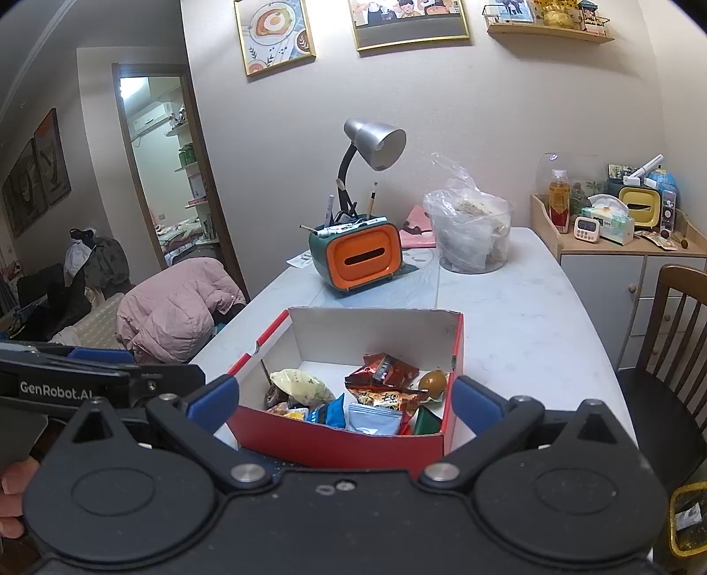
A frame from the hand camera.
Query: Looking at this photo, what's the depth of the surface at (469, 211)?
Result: The camera is 70 cm from the surface at (469, 211).
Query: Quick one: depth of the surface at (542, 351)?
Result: Looks like 46 cm.
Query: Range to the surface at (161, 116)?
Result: 348 cm, roughly.
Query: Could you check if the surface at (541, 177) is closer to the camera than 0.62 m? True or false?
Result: false
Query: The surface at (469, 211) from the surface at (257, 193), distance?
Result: Looks like 90 cm.
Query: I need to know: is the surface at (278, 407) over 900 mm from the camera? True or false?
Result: false
